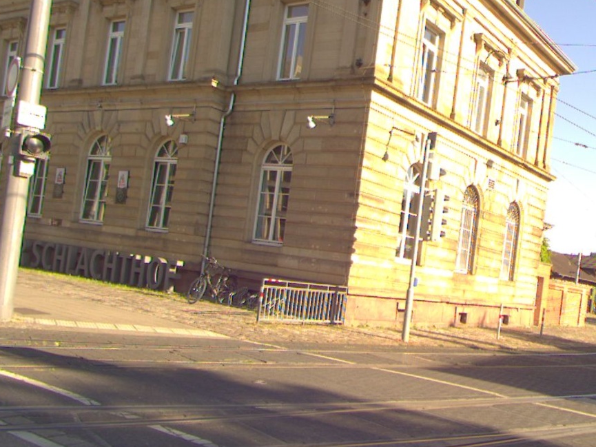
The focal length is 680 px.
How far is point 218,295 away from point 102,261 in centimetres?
600

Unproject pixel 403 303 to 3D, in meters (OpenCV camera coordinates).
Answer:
(2.93, 2.14, 18.69)

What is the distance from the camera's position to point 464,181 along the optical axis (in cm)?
2091

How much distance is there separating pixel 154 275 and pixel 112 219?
127 inches

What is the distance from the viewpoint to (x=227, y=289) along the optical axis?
1864 cm

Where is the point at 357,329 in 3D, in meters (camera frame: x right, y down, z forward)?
(1.49, 2.52, 16.77)

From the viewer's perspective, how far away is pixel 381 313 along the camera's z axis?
1784 cm

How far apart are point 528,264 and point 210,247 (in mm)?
12183

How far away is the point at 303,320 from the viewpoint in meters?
17.1

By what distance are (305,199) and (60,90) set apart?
11634 mm

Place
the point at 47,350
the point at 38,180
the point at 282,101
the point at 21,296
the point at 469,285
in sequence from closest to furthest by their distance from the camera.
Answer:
the point at 47,350 < the point at 21,296 < the point at 282,101 < the point at 469,285 < the point at 38,180

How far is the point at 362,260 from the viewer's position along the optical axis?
1721 centimetres

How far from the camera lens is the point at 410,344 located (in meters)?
15.1

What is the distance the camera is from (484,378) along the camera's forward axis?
1053cm

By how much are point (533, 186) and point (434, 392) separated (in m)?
18.0

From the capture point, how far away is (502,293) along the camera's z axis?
23.5 metres

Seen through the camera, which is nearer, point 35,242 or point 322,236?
point 322,236

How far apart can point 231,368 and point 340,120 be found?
9.72 meters

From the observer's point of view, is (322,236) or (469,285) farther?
(469,285)

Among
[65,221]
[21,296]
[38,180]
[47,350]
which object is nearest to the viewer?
[47,350]

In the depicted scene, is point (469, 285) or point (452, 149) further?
point (469, 285)

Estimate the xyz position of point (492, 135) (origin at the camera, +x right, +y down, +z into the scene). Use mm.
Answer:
(6530, -2886, 22348)

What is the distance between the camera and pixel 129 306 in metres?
15.9
